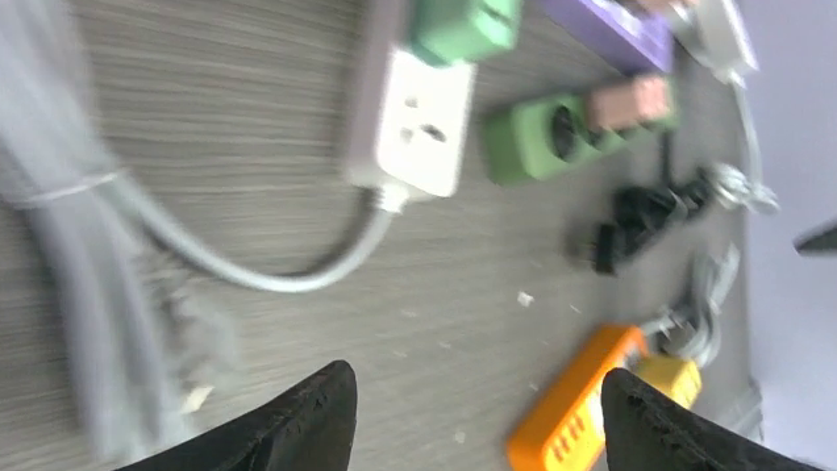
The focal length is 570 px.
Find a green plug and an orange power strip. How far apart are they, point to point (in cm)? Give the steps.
Green plug: pixel (467, 12), depth ≈ 24.4 cm
Orange power strip: pixel (557, 442), depth ≈ 37.1 cm
Gap in the image plane ≈ 22.3 cm
Depth gap = 37.1 - 24.4 = 12.7 cm
Straight-line distance = √(gap in the image plane² + depth gap²) = √(22.3² + 12.7²) = 25.7 cm
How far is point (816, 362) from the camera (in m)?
0.774
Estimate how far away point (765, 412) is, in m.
0.829
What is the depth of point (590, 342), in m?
0.459
